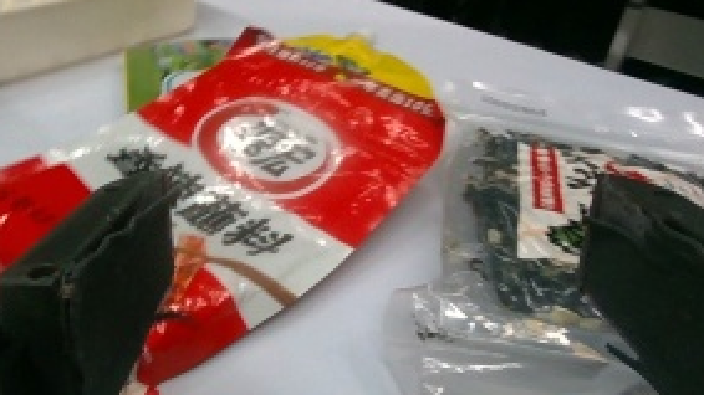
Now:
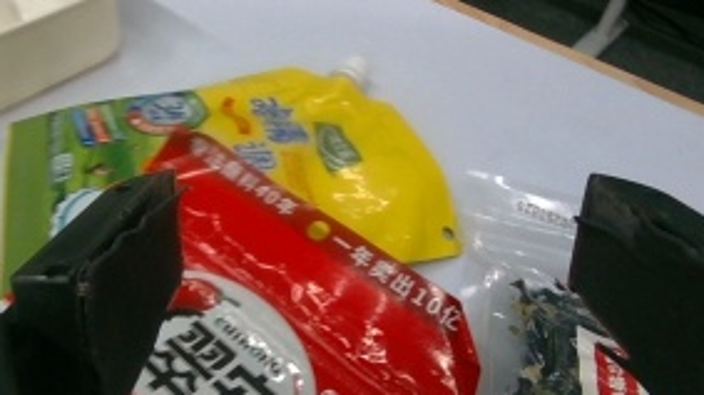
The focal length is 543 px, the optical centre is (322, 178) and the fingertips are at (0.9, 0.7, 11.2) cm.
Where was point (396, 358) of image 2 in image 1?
[395, 132]
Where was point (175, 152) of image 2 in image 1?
[245, 42]
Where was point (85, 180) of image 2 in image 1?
[182, 66]
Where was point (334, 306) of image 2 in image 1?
[353, 111]
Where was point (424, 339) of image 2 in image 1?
[412, 120]
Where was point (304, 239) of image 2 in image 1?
[333, 81]
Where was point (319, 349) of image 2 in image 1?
[343, 131]
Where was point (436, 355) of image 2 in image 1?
[420, 127]
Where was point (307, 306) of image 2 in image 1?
[335, 112]
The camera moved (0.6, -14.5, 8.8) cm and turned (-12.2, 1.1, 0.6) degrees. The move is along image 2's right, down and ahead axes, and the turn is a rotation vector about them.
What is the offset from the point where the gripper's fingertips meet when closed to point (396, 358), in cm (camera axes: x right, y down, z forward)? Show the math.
Same point in image 1: (395, 132)
Lens distortion: small
With the camera's turn undone = (395, 132) rotated by (12.2, -1.1, -0.6) degrees = (386, 11)
Disparity in y = 11 - 358 = -347 px
Pixels from centre = 11 - 178 = -167 px
Depth = (focal length * move down - pixels from centre * move ahead) / disparity = (543 * (-14.5) - (-167) * 8.8) / (-347) = (-7873.5 - (-1469.6)) / (-347) = -6403.9 / (-347) = 18.5 cm
Right of the camera = (x - centre x) * depth / focal length = (396 - 322) * 18.5 / 543 = 2.5 cm
Down from the camera = (y - centre y) * depth / focal length = (358 - 178) * 18.5 / 543 = 6.1 cm
Offset = (right, down, depth) - fingertips = (2.5, 6.1, 18.5) - (0.9, 0.7, 11.2) = (1.6, 5.4, 7.3) cm
Would the fingertips close on that exact spot? no
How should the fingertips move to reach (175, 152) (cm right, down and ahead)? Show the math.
Same point in image 1: (245, 42)
Lens distortion: small
With the camera's turn undone = (245, 42) rotated by (12.2, -1.1, -0.6) degrees = (225, -90)
Disparity in y = -90 - 152 = -242 px
Pixels from centre = -90 - 178 = -268 px
Depth = (focal length * move down - pixels from centre * move ahead) / disparity = (543 * (-14.5) - (-268) * 8.8) / (-242) = (-7873.5 - (-2358.4)) / (-242) = -5515.1 / (-242) = 22.8 cm
Right of the camera = (x - centre x) * depth / focal length = (175 - 322) * 22.8 / 543 = -6.2 cm
Down from the camera = (y - centre y) * depth / focal length = (152 - 178) * 22.8 / 543 = -1.1 cm
Offset = (right, down, depth) - fingertips = (-6.2, -1.1, 22.8) - (0.9, 0.7, 11.2) = (-7.1, -1.8, 11.6) cm
Would the fingertips close on that exact spot? no
